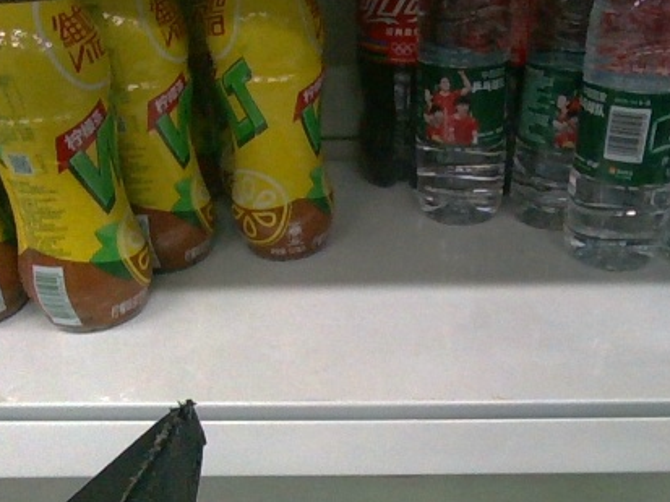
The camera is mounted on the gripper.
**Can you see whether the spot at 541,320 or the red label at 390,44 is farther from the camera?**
The red label at 390,44

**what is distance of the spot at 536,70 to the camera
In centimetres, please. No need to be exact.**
42 centimetres

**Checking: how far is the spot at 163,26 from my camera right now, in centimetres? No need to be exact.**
37 centimetres

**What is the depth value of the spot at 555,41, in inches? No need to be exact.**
16 inches

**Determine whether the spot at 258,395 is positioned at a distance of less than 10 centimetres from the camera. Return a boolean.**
False

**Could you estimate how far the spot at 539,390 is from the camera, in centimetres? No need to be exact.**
31 centimetres

